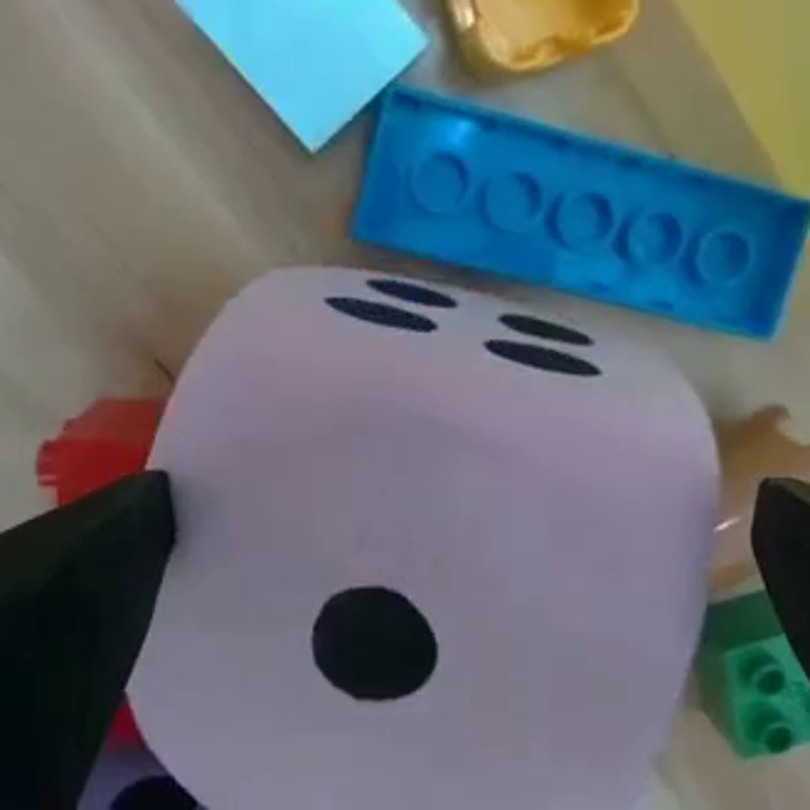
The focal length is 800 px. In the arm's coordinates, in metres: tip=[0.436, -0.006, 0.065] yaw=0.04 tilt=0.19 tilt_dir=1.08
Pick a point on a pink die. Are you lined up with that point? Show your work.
Pink die: pixel (429, 550)
Going straight down, the gripper lands at: (471, 508)
Error right in the picture: about -0.006 m
Error up in the picture: about -0.004 m
Picture right, in the arm's axes = (cos(yaw), sin(yaw)) = (cos(0.04), sin(0.04)) = (0.999, 0.040)
Picture up, in the arm's axes = (-sin(yaw), cos(yaw)) = (-0.040, 0.999)
Move = error right * picture right + error up * picture up = -0.006 * (0.999, 0.040) + (-0.004) * (-0.040, 0.999) = (-0.006, -0.004) m
New position = tip + move = (0.436, -0.006) + (-0.006, -0.004) = (0.430, -0.010) m
Distance to move = sqrt((-0.006)^2 + (-0.004)^2) = 0.007 m
Lined up (within 0.02 m)? 0.007 < 0.02, so yes
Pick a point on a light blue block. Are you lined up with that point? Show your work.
Light blue block: pixel (301, 28)
Going straight down, the gripper lands at: (471, 508)
Error right in the picture: about -0.022 m
Error up in the picture: about 0.073 m
Picture right, in the arm's axes = (cos(yaw), sin(yaw)) = (cos(0.04), sin(0.04)) = (0.999, 0.040)
Picture up, in the arm's axes = (-sin(yaw), cos(yaw)) = (-0.040, 0.999)
Move = error right * picture right + error up * picture up = -0.022 * (0.999, 0.040) + 0.073 * (-0.040, 0.999) = (-0.025, 0.072) m
New position = tip + move = (0.436, -0.006) + (-0.025, 0.072) = (0.411, 0.066) m
Distance to move = sqrt((-0.025)^2 + 0.072^2) = 0.076 m
Lined up (within 0.02 m)? 0.076 >= 0.02, so no
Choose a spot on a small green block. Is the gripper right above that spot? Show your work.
Small green block: pixel (761, 688)
Going straight down, the gripper lands at: (471, 508)
Error right in the picture: about 0.081 m
Error up in the picture: about -0.069 m
Picture right, in the arm's axes = (cos(yaw), sin(yaw)) = (cos(0.04), sin(0.04)) = (0.999, 0.040)
Picture up, in the arm's axes = (-sin(yaw), cos(yaw)) = (-0.040, 0.999)
Move = error right * picture right + error up * picture up = 0.081 * (0.999, 0.040) + (-0.069) * (-0.040, 0.999) = (0.084, -0.066) m
New position = tip + move = (0.436, -0.006) + (0.084, -0.066) = (0.520, -0.072) m
Distance to move = sqrt(0.084^2 + (-0.066)^2) = 0.107 m
Lined up (within 0.02 m)? 0.107 >= 0.02, so no
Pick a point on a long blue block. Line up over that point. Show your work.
Long blue block: pixel (582, 210)
Going straight down, the gripper lands at: (471, 508)
Error right in the picture: about 0.035 m
Error up in the picture: about 0.040 m
Picture right, in the arm's axes = (cos(yaw), sin(yaw)) = (cos(0.04), sin(0.04)) = (0.999, 0.040)
Picture up, in the arm's axes = (-sin(yaw), cos(yaw)) = (-0.040, 0.999)
Move = error right * picture right + error up * picture up = 0.035 * (0.999, 0.040) + 0.040 * (-0.040, 0.999) = (0.033, 0.041) m
New position = tip + move = (0.436, -0.006) + (0.033, 0.041) = (0.469, 0.035) m
Distance to move = sqrt(0.033^2 + 0.041^2) = 0.053 m
Lined up to begin with (within 0.02 m)? 0.053 >= 0.02, so no
